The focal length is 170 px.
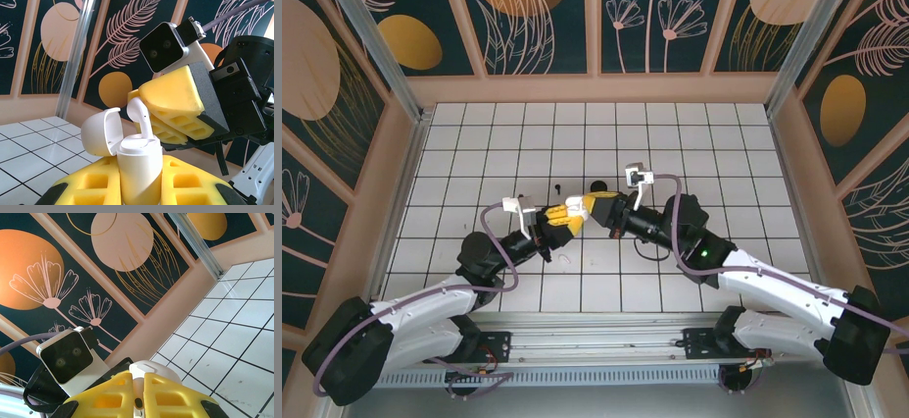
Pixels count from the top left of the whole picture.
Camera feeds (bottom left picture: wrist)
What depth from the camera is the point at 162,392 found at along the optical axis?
0.069 metres

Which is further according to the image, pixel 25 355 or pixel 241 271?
pixel 241 271

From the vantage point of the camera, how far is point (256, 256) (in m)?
0.651

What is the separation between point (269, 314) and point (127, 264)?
0.500 meters

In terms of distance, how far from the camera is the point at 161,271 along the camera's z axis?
755mm

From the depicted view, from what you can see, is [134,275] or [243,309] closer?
[243,309]

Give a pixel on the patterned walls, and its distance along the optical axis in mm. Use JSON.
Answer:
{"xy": [126, 277], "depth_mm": 705}

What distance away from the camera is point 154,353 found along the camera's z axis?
699 mm

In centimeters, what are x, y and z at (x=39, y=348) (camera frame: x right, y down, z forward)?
(-8.8, 3.0, 15.6)

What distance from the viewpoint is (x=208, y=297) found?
71.5 cm

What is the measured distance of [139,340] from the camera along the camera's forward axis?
0.743 metres

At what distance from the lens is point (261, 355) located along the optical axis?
1.273 feet

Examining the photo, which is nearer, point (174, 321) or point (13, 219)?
point (13, 219)

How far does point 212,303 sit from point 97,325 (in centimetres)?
45.4

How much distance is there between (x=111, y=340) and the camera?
0.706 m

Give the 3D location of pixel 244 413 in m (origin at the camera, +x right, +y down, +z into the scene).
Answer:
(0.206, 0.189, 0.329)

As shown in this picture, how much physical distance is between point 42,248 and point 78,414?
2.197 feet

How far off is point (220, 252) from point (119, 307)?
0.499 meters
